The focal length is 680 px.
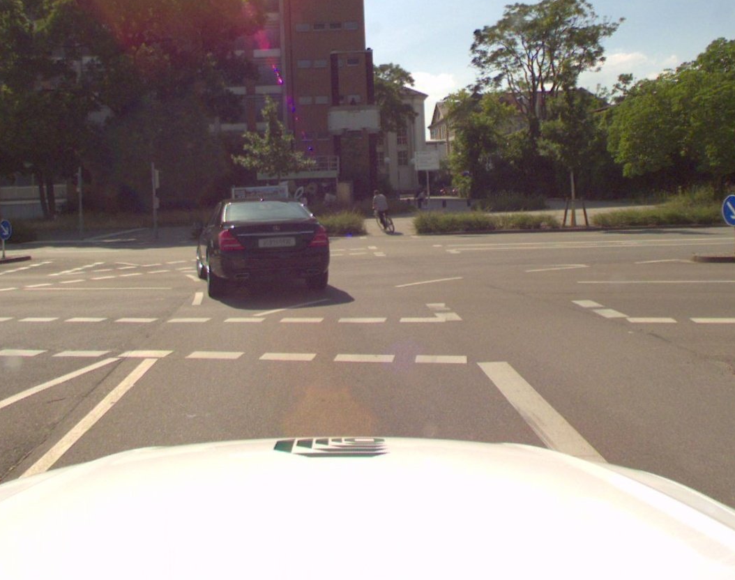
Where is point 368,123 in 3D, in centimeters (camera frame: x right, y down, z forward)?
(2, -1110, 4462)

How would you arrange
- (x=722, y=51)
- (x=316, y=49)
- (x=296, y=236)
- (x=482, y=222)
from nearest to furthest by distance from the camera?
(x=296, y=236) < (x=482, y=222) < (x=722, y=51) < (x=316, y=49)

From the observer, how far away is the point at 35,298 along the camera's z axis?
11.2 metres

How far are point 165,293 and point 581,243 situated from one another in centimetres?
1294

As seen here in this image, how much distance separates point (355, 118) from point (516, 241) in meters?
25.3

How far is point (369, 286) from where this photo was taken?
11029 millimetres

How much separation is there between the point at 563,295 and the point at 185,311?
16.4 ft

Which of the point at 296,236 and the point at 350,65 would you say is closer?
the point at 296,236

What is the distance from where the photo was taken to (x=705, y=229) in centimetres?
2487

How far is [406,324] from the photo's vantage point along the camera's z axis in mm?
7522

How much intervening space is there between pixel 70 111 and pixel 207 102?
8209mm

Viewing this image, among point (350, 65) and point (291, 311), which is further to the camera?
point (350, 65)

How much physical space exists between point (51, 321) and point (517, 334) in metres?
5.83

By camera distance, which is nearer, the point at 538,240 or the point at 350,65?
the point at 538,240

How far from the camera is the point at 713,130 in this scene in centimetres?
3173

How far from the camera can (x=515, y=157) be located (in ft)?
191

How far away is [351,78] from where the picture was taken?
65.1 metres

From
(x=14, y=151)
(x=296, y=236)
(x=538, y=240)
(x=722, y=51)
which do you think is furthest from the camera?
(x=14, y=151)

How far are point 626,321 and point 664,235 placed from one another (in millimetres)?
16428

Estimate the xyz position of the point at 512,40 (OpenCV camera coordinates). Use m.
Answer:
(12.16, -20.82, 55.68)

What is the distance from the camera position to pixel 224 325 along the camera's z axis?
26.2 feet

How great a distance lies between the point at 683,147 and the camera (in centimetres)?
3598

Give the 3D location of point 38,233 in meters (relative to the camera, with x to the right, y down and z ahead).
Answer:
(-19.18, -3.21, 38.04)
